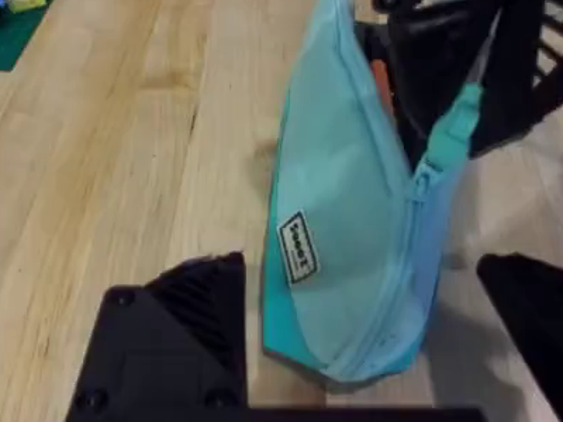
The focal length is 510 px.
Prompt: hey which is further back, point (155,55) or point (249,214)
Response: point (155,55)

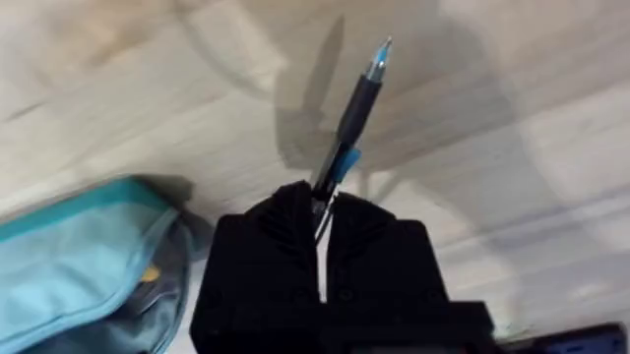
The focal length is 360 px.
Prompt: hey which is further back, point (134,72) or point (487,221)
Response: point (487,221)

